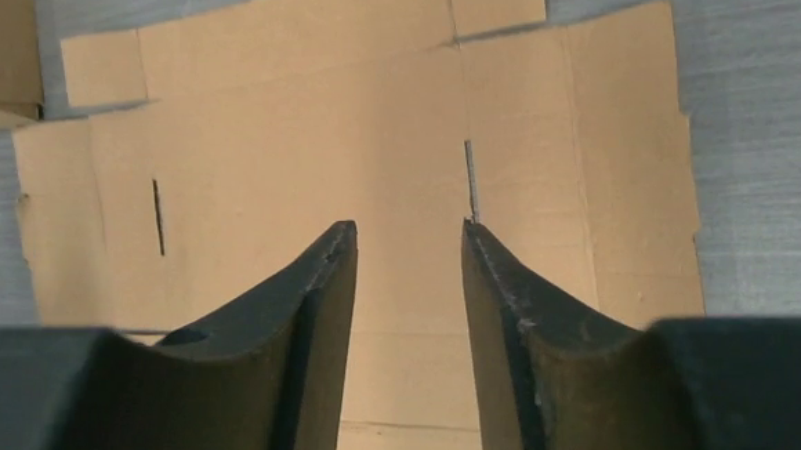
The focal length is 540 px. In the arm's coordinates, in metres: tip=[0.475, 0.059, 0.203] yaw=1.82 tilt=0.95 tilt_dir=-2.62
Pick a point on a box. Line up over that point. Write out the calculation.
Box: at (10, 82)
Spot straight below the gripper: (517, 202)
Error right in the picture: about -0.410 m
Error up in the picture: about 0.094 m
Picture right, in the arm's axes = (cos(yaw), sin(yaw)) = (cos(1.82), sin(1.82)) = (-0.247, 0.969)
Picture up, in the arm's axes = (-sin(yaw), cos(yaw)) = (-0.969, -0.247)
Move = error right * picture right + error up * picture up = -0.410 * (-0.247, 0.969) + 0.094 * (-0.969, -0.247) = (0.010, -0.421) m
New position = tip + move = (0.475, 0.059) + (0.010, -0.421) = (0.485, -0.362) m
Length of the move = sqrt(0.010^2 + (-0.421)^2) = 0.421 m
Already lined up (within 0.02 m)? 0.421 >= 0.02, so no
